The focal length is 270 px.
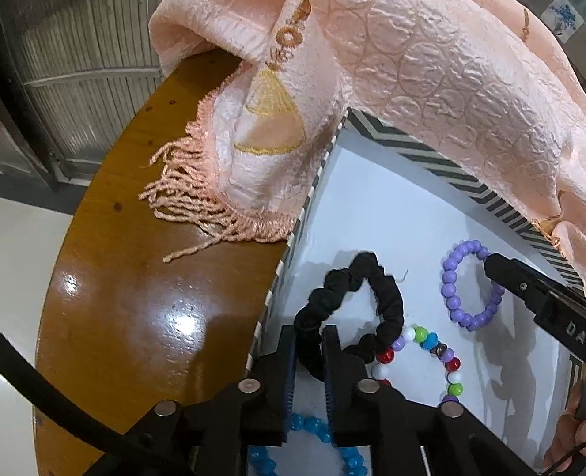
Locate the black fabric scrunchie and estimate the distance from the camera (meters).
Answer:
[355, 306], 0.142 meters

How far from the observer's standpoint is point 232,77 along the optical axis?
0.181 m

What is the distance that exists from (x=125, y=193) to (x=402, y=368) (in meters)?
0.198

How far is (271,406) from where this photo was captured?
0.227ft

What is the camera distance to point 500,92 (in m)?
0.123

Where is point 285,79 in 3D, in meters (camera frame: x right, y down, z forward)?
(-0.005, -0.075, 0.113)

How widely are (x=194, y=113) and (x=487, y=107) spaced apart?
0.210 m

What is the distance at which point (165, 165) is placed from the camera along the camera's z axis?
0.509 ft

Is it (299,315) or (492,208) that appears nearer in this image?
(299,315)

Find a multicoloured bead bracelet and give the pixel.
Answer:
[431, 357]

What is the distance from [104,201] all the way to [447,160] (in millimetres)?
220

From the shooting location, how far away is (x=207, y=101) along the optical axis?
178mm

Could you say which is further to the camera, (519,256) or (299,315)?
(519,256)

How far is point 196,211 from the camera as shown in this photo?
149mm

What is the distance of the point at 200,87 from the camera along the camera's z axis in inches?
7.48

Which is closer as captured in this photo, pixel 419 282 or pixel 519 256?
pixel 419 282

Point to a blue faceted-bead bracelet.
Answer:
(307, 466)

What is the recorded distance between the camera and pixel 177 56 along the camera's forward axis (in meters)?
0.201

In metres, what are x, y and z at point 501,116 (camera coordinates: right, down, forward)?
(0.146, -0.093, 0.138)

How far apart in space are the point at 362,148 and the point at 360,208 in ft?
0.139
